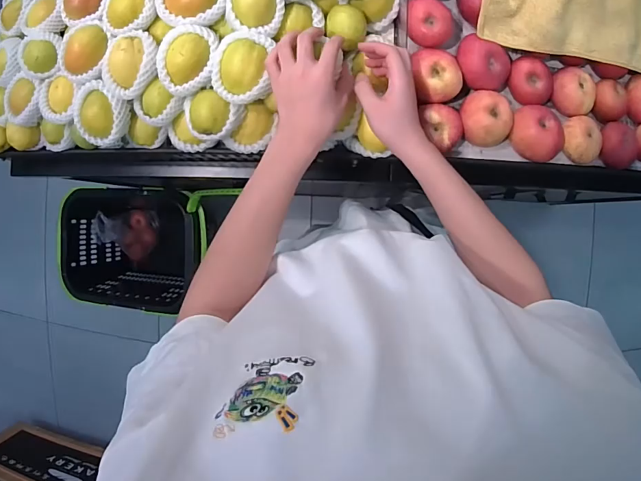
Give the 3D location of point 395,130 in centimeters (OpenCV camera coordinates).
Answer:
(9.1, -13.0, 49.1)

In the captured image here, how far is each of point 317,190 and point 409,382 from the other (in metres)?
1.20

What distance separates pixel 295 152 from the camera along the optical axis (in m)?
0.48

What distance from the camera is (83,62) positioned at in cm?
49.9

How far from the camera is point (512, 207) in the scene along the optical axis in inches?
81.03

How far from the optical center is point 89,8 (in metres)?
0.48

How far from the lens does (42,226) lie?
158.7 cm

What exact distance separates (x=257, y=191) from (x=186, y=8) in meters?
0.27

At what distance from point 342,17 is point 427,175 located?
243 millimetres

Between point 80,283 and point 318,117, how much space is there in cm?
110.9

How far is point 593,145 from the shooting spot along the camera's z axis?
1.795 ft

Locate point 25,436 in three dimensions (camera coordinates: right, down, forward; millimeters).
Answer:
(-1292, 932, 1416)

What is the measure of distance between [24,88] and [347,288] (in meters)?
0.59

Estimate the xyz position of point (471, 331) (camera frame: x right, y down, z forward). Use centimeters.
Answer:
(12.2, 7.4, 31.9)

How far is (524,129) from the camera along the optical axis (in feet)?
1.82

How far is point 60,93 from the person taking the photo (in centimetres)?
53.6

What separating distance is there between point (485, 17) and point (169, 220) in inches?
55.17

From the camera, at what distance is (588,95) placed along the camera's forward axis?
0.54 meters
